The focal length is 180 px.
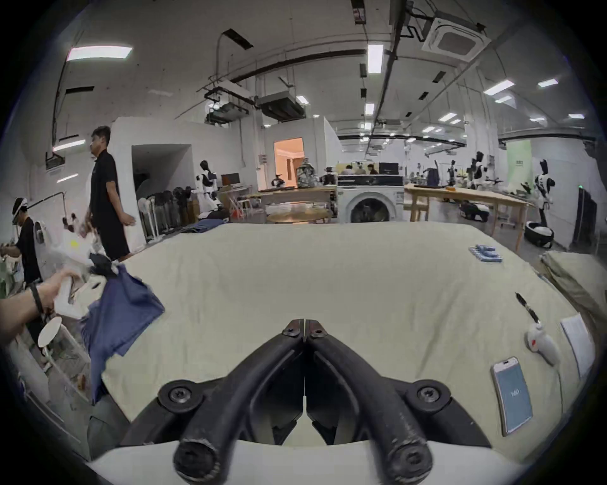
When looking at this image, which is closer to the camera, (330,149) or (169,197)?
(169,197)

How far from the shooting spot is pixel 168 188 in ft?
15.56

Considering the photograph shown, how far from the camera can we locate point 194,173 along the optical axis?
4.36 m

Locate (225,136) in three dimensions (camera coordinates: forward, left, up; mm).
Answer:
(5233, 2724, 3717)

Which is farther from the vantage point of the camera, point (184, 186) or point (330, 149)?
point (330, 149)

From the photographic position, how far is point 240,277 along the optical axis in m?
0.55

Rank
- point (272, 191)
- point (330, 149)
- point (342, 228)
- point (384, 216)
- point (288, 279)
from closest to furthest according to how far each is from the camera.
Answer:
point (288, 279) < point (342, 228) < point (384, 216) < point (272, 191) < point (330, 149)

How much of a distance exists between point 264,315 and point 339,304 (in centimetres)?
17.6

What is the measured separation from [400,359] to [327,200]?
1.64m

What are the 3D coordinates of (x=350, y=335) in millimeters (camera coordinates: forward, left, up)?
(313, -92, -180)

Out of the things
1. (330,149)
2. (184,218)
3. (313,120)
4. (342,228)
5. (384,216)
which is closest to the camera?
(342,228)

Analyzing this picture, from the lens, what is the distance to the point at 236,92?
3.33m

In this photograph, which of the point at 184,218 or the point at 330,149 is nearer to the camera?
the point at 184,218

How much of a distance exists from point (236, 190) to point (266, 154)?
2.50 metres

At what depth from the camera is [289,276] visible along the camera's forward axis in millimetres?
545

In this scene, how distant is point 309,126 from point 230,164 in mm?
3136

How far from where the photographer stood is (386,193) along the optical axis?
1.38 metres

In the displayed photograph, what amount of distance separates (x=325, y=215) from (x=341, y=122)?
868.4cm

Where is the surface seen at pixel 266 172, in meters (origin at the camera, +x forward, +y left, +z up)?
(6.558, 1.443, 2.714)

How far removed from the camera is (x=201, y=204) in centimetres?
463.2

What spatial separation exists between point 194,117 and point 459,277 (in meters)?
8.09

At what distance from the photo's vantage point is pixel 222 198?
4.61 m

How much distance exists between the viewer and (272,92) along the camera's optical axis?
5949 mm
